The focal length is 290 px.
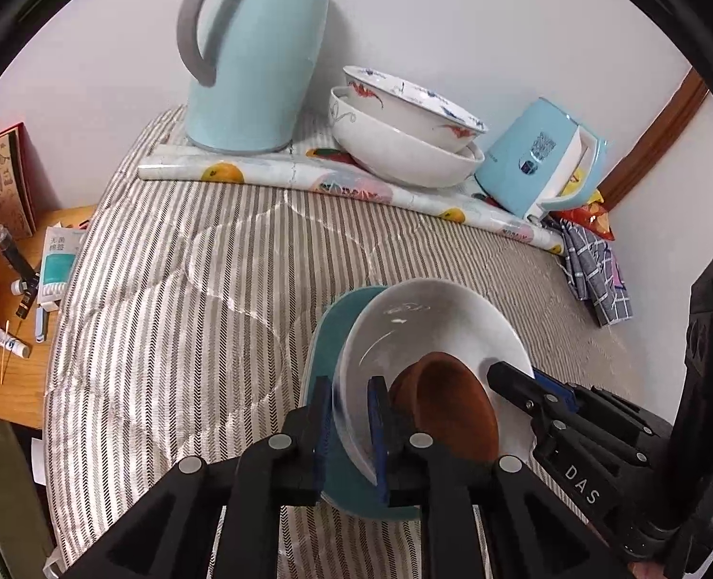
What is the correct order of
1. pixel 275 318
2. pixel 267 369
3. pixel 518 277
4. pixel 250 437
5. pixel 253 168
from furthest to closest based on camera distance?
pixel 518 277 → pixel 253 168 → pixel 275 318 → pixel 267 369 → pixel 250 437

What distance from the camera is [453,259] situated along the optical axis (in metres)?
0.297

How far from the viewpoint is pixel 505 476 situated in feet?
0.193

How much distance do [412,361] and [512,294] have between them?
8.82 inches

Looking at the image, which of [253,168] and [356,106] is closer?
[253,168]

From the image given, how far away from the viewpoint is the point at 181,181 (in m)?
0.221

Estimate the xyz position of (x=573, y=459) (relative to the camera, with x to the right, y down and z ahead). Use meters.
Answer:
(0.084, 0.063, 0.075)

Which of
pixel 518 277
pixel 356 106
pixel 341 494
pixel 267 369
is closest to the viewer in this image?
pixel 341 494

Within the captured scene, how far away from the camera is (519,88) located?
35.5cm

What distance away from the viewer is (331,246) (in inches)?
9.61

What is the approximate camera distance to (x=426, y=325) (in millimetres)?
155

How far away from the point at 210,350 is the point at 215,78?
0.232 meters

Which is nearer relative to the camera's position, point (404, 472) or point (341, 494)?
point (404, 472)

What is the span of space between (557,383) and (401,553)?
146 mm

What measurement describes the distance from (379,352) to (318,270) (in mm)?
106

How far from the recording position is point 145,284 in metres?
0.165

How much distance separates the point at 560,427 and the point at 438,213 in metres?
0.260

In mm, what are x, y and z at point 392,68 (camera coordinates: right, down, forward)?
(51, -310, 322)

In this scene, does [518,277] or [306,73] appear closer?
[306,73]

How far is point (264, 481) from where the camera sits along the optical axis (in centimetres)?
5.7

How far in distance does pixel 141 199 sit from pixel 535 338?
1.399ft

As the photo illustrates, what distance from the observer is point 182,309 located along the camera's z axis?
16.9 cm

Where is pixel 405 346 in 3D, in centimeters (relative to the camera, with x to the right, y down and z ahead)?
(2.6, 3.0, 15.0)
